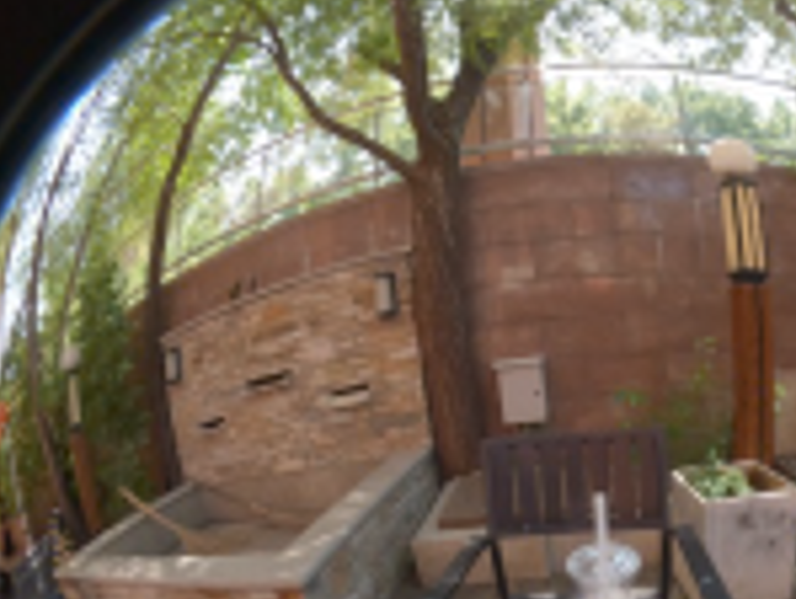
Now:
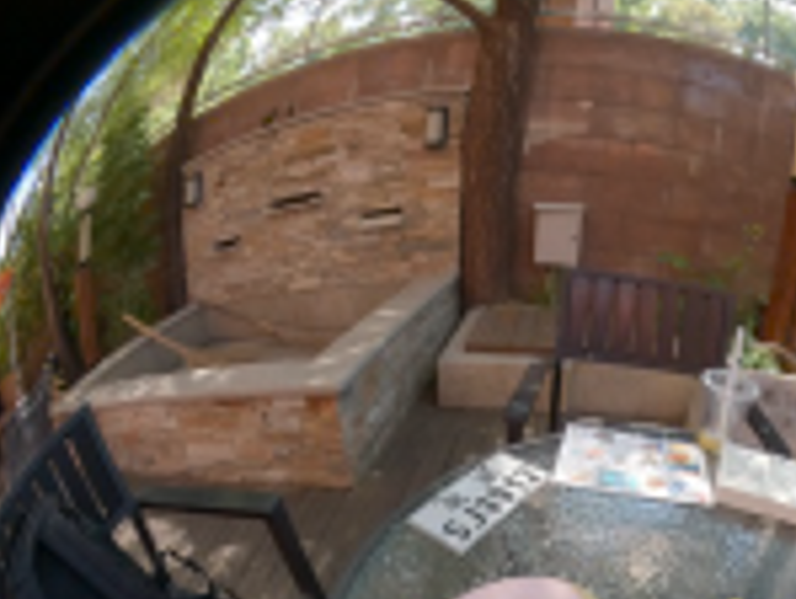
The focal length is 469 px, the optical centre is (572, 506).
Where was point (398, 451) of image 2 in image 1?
out of view
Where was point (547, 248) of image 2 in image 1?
[514, 408]
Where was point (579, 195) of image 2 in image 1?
[537, 345]
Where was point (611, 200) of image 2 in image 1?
[568, 345]
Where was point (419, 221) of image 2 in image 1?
[385, 397]
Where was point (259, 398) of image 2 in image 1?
[234, 591]
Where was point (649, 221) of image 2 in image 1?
[609, 359]
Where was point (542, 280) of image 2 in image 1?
[516, 440]
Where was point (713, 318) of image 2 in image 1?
[645, 461]
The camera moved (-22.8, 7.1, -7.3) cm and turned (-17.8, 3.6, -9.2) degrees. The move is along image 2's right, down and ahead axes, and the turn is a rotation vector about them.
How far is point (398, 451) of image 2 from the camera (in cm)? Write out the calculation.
Same point in image 1: out of view, so can't triangulate
Estimated depth ≈ 193.5 cm
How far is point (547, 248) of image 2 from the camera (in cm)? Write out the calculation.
Same point in image 1: (514, 408)
Lens distortion: too large to triangulate
Estimated depth ≈ 285.4 cm
